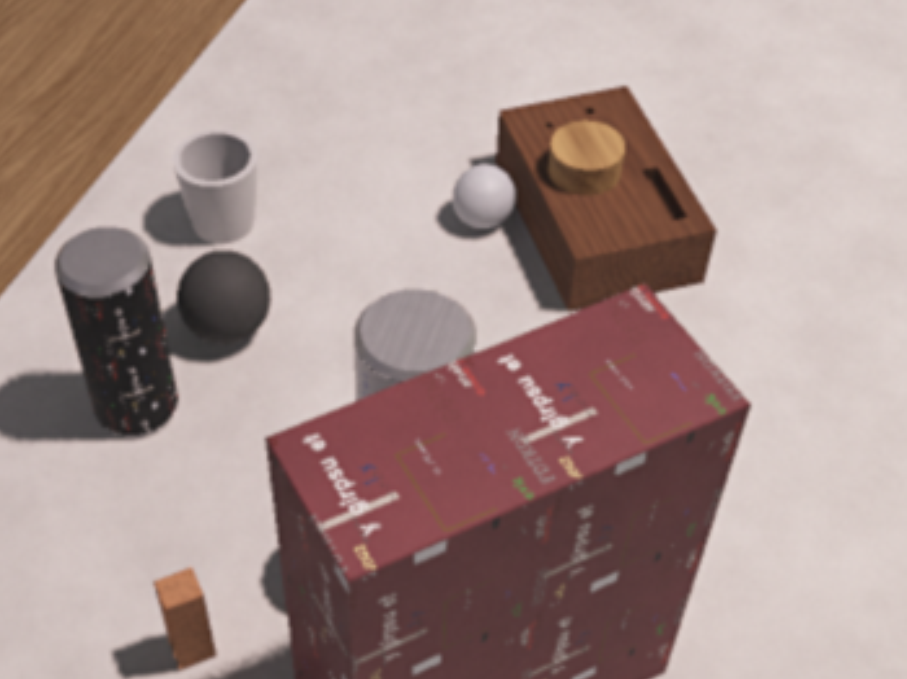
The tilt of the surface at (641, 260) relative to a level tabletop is 89°.
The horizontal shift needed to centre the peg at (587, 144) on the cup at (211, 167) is 24.5 centimeters.
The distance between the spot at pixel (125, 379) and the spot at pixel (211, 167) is 21.3 centimeters.
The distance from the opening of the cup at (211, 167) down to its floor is 5.7 centimeters.
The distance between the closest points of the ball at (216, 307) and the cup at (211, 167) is 4.4 centimeters.
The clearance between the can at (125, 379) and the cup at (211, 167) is 11.4 centimeters.
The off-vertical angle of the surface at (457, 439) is 90°.
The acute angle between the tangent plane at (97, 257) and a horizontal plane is 0°.
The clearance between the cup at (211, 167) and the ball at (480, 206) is 13.3 centimeters.
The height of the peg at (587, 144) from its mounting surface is 2.3 centimeters.
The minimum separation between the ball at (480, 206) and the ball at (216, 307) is 14.5 centimeters.
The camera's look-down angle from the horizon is 49°.
